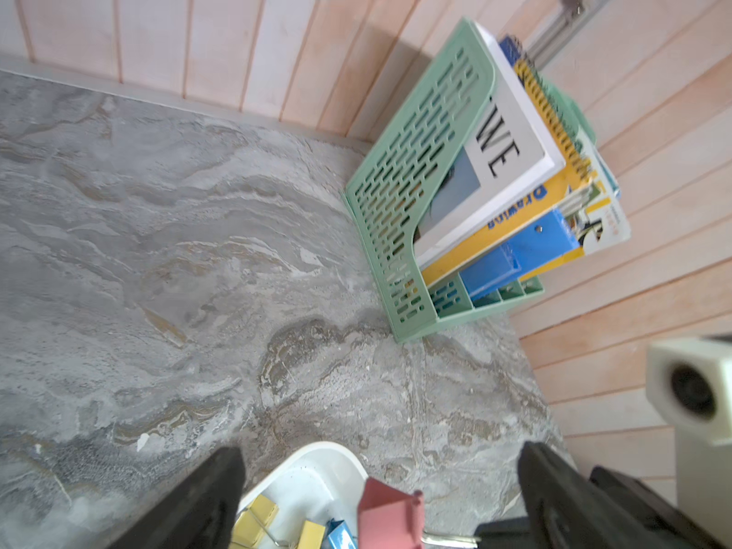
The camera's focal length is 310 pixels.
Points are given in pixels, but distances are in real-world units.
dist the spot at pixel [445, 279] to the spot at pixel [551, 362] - 34.1 cm
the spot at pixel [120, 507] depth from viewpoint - 24.2 cm
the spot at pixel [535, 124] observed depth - 29.6 cm
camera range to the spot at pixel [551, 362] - 61.0 cm
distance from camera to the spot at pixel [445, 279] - 46.3 cm
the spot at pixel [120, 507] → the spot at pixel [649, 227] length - 73.5 cm
